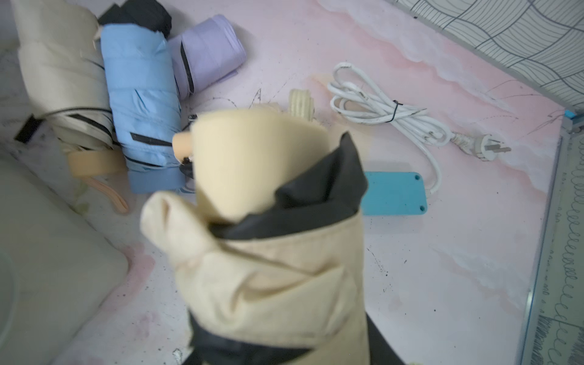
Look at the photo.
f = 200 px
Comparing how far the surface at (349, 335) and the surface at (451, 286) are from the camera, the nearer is the surface at (349, 335).
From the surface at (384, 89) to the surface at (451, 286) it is 0.27m.
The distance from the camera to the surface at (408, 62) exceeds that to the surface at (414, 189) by 0.08m.
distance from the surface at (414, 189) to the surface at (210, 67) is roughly 0.30m
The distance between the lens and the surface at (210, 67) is 0.26m.
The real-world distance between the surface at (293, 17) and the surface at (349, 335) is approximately 0.40m.
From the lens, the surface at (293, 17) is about 0.33m away.
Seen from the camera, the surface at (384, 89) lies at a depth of 0.32m.
